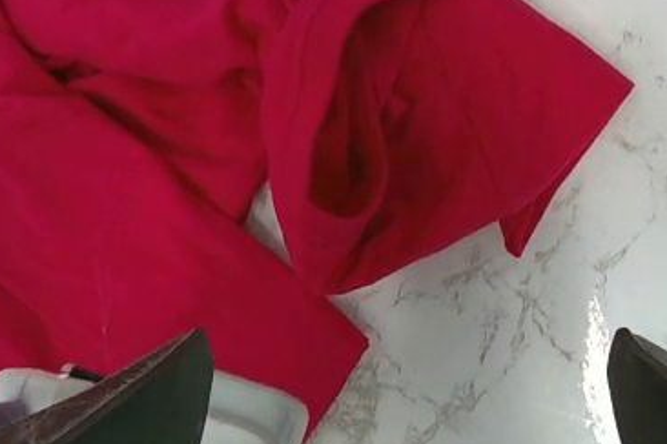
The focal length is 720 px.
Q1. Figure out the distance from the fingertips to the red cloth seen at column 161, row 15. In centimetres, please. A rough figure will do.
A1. 22 cm from the fingertips.

